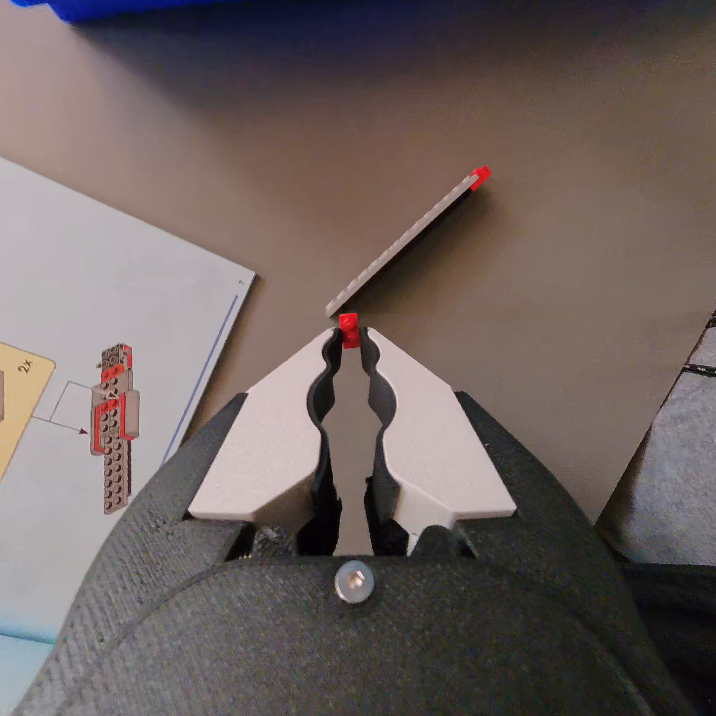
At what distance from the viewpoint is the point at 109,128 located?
0.502 feet

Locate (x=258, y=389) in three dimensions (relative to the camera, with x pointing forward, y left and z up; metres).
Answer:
(0.097, 0.030, -0.010)

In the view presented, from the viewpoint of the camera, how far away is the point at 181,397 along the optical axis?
0.157 m

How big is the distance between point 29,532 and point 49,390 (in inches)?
2.54

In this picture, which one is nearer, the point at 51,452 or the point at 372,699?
the point at 372,699

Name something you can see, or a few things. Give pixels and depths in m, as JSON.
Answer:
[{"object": "grey floor", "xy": [674, 438], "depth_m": 0.213}, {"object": "long grey plate", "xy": [406, 240], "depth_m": 0.171}, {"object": "open instruction booklet", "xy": [97, 356], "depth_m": 0.149}, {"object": "brown table", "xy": [509, 108], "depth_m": 0.202}]

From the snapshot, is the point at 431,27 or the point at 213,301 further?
the point at 431,27

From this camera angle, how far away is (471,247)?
0.196 m

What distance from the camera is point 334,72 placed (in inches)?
7.01

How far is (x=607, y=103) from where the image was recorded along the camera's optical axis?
219mm

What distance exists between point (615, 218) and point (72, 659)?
308 mm

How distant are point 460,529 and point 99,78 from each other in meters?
0.235

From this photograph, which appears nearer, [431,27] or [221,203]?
[221,203]

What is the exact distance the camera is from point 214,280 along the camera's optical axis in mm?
161

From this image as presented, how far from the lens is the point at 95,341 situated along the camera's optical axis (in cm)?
14.9

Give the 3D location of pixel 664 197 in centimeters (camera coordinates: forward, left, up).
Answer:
(22.9, -21.4, 11.2)

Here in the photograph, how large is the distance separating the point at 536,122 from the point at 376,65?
4.15 inches

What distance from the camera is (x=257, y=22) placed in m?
0.169
